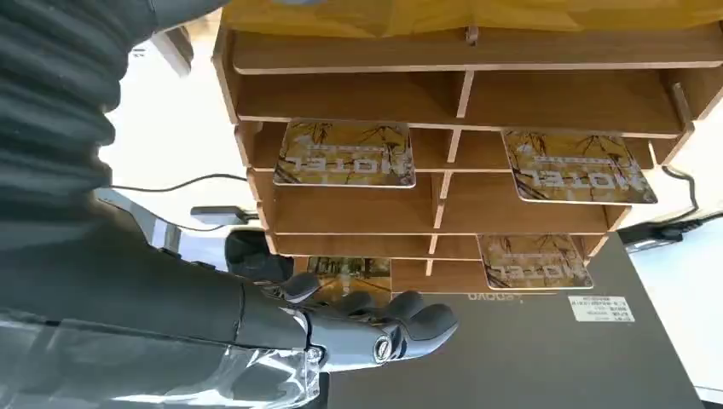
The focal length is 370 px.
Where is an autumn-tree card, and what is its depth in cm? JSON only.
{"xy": [530, 262], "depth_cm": 20.4}
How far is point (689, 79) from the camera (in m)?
0.162
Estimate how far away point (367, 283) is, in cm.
22.7
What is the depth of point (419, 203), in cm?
22.8
